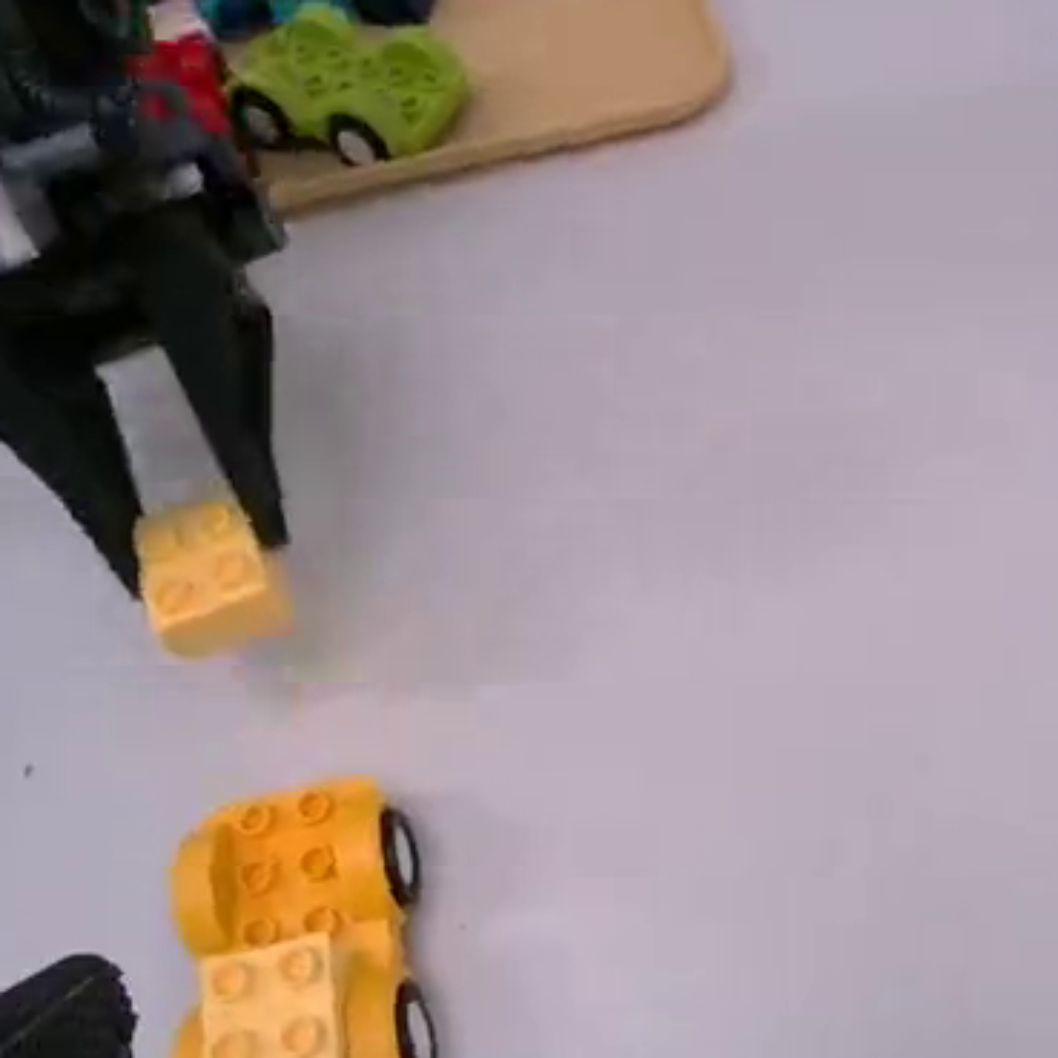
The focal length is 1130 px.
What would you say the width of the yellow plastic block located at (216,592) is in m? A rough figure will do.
About 0.03 m, judging by the image.

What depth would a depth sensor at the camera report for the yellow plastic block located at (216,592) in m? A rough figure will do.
That's 0.29 m.

